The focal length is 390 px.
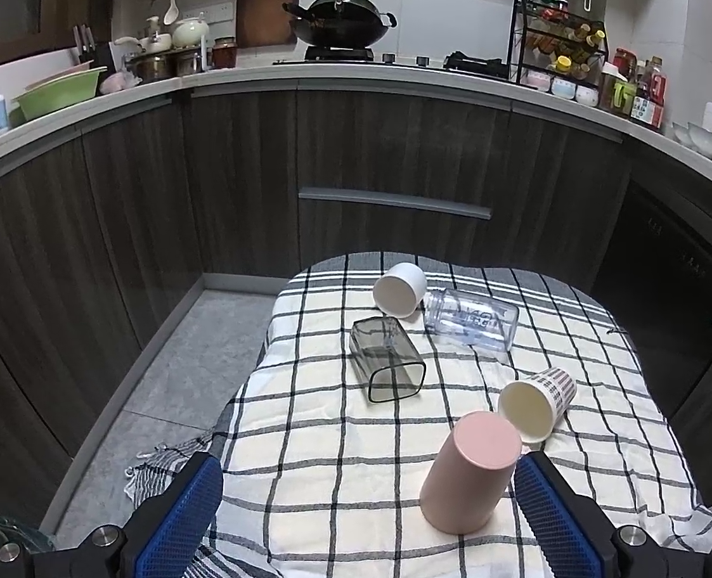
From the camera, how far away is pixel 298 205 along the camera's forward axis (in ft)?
3.996

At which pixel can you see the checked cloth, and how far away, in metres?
[347, 476], 0.351 metres

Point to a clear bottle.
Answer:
(472,319)

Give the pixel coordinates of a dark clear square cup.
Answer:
(385, 359)

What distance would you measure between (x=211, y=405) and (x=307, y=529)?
0.813 metres

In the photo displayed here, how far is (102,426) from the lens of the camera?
84.5 centimetres

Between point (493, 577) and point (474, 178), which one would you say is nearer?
point (493, 577)

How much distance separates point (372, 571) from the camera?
0.267 m

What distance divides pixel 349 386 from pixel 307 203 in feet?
2.830

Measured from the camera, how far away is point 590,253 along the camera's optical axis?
1124 millimetres

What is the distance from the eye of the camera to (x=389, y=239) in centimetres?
124.1

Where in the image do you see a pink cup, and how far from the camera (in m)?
(470, 482), 0.261 m

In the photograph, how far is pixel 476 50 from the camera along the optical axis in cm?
132.9

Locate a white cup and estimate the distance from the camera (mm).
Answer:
[400, 289], 549 mm

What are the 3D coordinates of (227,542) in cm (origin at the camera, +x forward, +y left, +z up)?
(25.2, 10.6, -19.9)

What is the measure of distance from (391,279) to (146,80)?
1518mm

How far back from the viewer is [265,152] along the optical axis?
1.132 m

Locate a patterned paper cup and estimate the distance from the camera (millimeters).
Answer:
(535,404), 372 millimeters

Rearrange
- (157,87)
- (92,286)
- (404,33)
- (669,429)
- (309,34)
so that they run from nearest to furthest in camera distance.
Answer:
1. (669,429)
2. (92,286)
3. (157,87)
4. (309,34)
5. (404,33)

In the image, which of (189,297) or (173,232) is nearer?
(173,232)

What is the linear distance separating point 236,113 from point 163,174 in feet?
0.942

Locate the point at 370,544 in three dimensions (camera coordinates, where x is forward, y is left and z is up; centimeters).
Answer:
(28.9, -1.2, -22.3)

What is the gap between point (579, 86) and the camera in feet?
3.561
